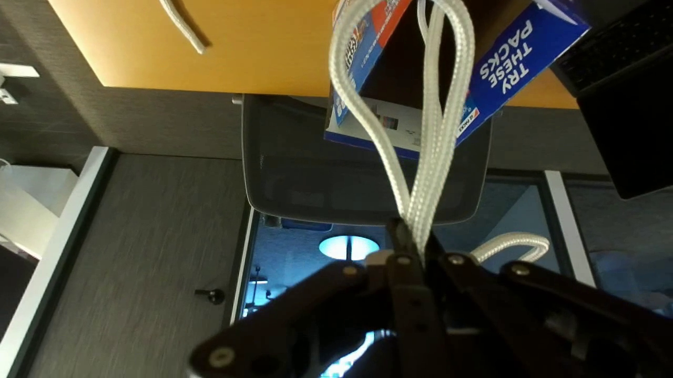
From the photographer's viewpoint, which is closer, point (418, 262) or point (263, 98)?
point (418, 262)

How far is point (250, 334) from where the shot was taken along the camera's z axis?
0.302ft

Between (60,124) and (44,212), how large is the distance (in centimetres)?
60.7

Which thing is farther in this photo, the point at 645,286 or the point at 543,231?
the point at 645,286

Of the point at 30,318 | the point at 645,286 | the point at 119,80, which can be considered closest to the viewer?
the point at 119,80

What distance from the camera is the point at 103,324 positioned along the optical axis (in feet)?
6.851

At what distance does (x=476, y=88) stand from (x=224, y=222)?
214.2cm

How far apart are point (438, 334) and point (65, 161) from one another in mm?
3354

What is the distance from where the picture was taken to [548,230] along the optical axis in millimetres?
2480

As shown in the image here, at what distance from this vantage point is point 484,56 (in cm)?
46.8

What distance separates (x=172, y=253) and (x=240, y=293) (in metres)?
0.512

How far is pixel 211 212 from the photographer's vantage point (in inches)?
95.98

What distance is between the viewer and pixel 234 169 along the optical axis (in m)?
2.607

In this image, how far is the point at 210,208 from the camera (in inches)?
96.51

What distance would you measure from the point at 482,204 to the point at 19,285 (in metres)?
3.133

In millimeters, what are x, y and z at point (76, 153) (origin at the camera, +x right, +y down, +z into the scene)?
(-1819, -261, 2681)

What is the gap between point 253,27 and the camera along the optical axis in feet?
2.037

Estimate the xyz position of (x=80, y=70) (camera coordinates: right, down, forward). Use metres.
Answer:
(-1.346, -0.630, 2.013)

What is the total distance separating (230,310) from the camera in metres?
2.087

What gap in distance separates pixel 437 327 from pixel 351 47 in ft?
1.340

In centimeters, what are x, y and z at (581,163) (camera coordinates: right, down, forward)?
(154.7, -17.6, 245.9)

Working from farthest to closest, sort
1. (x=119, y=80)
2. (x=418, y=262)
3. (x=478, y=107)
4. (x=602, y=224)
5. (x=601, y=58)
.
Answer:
(x=602, y=224), (x=119, y=80), (x=601, y=58), (x=478, y=107), (x=418, y=262)

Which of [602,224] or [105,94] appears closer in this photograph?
[105,94]
